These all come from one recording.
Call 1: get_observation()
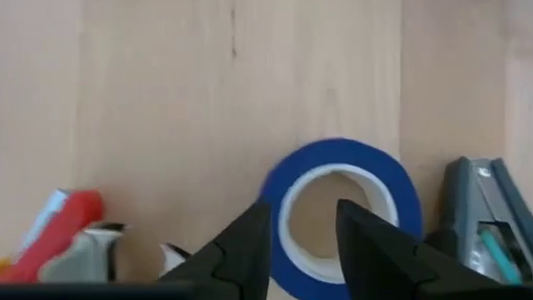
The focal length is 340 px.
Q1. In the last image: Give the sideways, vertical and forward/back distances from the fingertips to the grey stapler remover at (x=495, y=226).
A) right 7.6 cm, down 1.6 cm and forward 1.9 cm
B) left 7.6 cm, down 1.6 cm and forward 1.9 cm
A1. A

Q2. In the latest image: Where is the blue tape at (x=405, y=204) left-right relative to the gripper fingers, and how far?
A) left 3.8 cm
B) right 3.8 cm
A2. B

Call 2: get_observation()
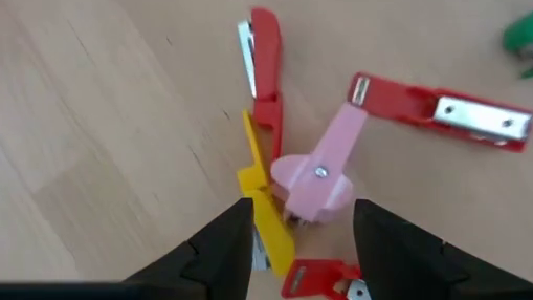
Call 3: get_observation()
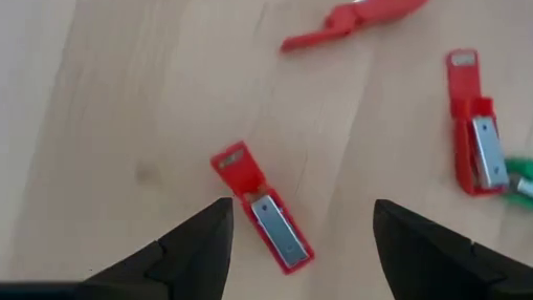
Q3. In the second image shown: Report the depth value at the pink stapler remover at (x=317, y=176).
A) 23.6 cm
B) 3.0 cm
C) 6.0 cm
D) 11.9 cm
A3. D

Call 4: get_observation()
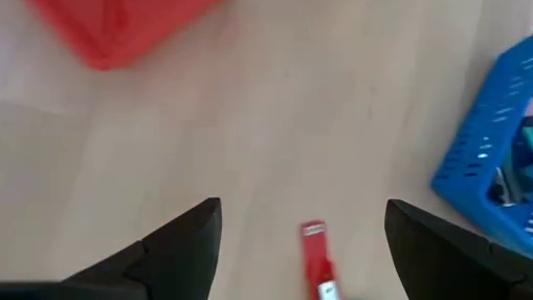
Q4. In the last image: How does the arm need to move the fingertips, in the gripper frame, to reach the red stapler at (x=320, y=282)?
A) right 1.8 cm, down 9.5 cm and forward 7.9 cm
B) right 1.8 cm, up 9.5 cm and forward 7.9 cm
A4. A

